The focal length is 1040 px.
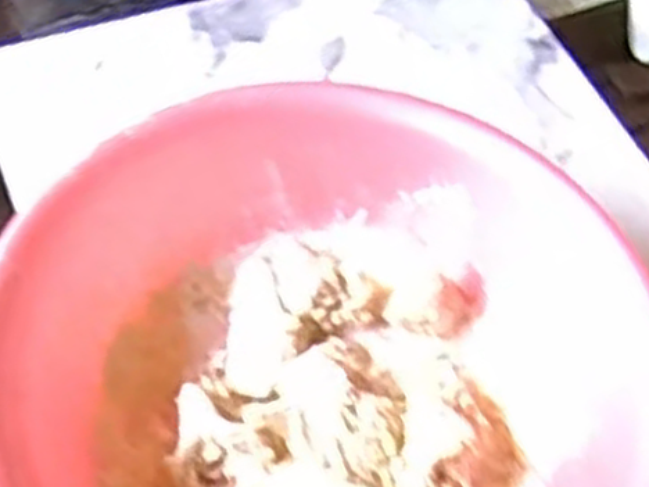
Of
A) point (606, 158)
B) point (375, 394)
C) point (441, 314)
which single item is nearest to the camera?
point (375, 394)

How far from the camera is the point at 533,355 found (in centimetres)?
71.7

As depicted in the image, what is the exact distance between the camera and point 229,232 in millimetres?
766

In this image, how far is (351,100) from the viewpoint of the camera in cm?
73.4

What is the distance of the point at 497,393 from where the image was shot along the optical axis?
2.373 ft

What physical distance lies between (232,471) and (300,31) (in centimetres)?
43.6

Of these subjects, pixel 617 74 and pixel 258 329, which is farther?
pixel 617 74

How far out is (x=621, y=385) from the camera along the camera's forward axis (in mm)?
654

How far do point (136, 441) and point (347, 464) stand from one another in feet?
0.47

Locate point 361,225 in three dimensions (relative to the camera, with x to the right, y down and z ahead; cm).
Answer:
(2.8, -1.3, 77.9)

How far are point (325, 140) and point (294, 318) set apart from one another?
0.13 m

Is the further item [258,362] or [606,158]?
[606,158]

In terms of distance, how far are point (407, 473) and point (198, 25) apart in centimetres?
47.2

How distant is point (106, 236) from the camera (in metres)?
0.67

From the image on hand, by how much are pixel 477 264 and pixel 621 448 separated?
0.18m

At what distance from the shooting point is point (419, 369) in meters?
0.73

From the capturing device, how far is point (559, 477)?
663 millimetres

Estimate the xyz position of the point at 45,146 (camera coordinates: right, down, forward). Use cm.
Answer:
(-24.7, -8.6, 92.8)

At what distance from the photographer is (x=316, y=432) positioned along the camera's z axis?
656mm

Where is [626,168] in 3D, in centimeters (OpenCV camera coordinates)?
(25.2, -6.2, 86.0)

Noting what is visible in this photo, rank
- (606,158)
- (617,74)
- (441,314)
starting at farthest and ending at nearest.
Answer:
1. (617,74)
2. (606,158)
3. (441,314)

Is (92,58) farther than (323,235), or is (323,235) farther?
(92,58)

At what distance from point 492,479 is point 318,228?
22.4 centimetres
